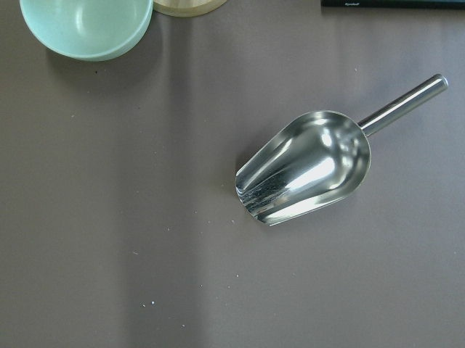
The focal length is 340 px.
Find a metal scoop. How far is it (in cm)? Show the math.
Pixel: (315, 161)
Edges: (319, 110), (367, 170)
Size in the image = sqrt((367 - 319)^2 + (170 - 110)^2) = 77 px
Actual size ≈ 7.9 cm
Depth = focal length * actual size / size in the image = 340 * 7.9 / 77 = 34.9 cm
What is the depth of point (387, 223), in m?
0.383
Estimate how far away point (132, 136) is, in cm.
38.9
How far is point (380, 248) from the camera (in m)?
0.383
